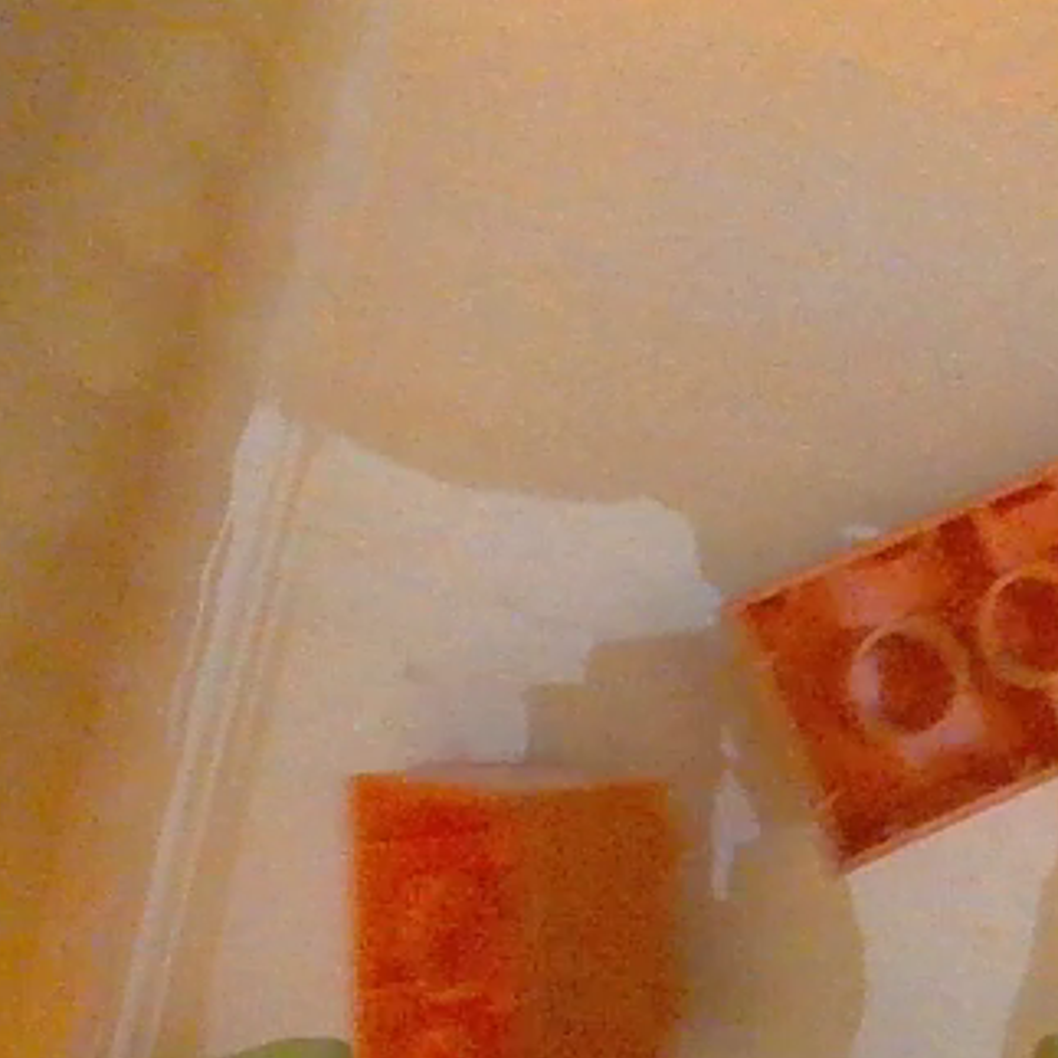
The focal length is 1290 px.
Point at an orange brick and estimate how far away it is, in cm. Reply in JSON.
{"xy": [519, 997], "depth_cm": 11.8}
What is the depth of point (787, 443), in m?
0.164
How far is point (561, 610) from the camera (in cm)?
16.1
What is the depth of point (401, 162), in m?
0.163
